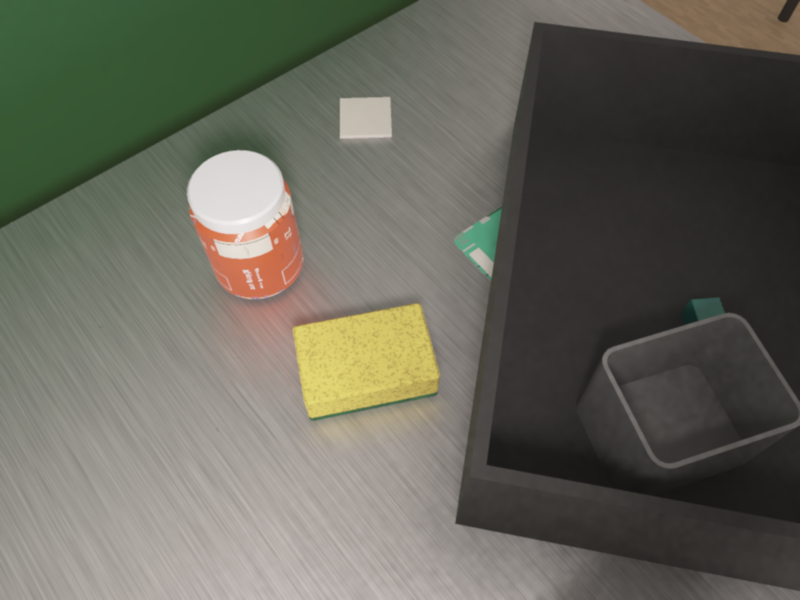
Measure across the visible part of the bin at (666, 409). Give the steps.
Real span ≈ 13.7 cm
Endpoints: (588, 436), (779, 371)
Span in the image = √((779 - 588)² + (436 - 371)²) = 202 px
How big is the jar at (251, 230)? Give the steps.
Real span ≈ 12.3 cm
Endpoints: (218, 154), (278, 292)
Span in the image = √((278 - 218)² + (292 - 154)²) = 150 px
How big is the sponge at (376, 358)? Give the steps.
Real span ≈ 10.1 cm
Endpoints: (300, 374), (431, 348)
Span in the image = √((431 - 300)² + (374 - 348)²) = 134 px
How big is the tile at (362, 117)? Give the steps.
Real span ≈ 5.0 cm
Endpoints: (340, 117), (390, 117)
Span in the image = 390 - 340 = 50 px
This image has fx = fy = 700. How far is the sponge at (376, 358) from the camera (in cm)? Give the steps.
Distance = focal length × real span / span in the image = 700 × 10.1 / 134 = 52.8 cm
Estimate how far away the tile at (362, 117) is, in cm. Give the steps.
Distance = focal length × real span / span in the image = 700 × 5.0 / 50 = 70.0 cm
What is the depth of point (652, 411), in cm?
53.9
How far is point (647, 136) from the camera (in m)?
0.670
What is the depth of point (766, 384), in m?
0.481
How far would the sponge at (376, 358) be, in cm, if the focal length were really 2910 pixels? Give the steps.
Distance = focal length × real span / span in the image = 2910 × 10.1 / 134 = 219.3 cm
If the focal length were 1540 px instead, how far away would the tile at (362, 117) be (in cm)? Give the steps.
Distance = focal length × real span / span in the image = 1540 × 5.0 / 50 = 154.0 cm
